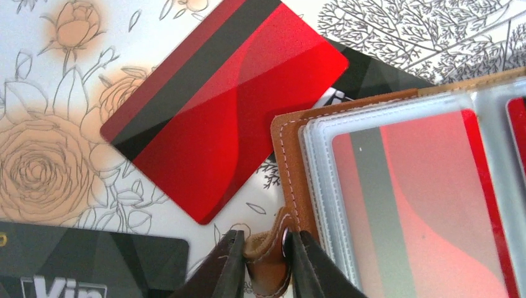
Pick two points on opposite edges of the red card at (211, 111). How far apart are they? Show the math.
Real span ~ 8.5 cm
Endpoints: (151, 178), (298, 17)
Span in the image = sqrt((298 - 151)**2 + (178 - 17)**2) = 218 px
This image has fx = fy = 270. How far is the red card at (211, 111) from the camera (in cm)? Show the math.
Distance from the camera = focal length * real span / span in the image = 270 * 8.5 / 218 = 10.5 cm
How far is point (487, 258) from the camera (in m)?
0.092
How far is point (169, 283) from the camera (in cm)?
9.9
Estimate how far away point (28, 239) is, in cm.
9.7
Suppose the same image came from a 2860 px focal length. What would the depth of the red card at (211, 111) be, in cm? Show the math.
Distance from the camera = focal length * real span / span in the image = 2860 * 8.5 / 218 = 111.5 cm
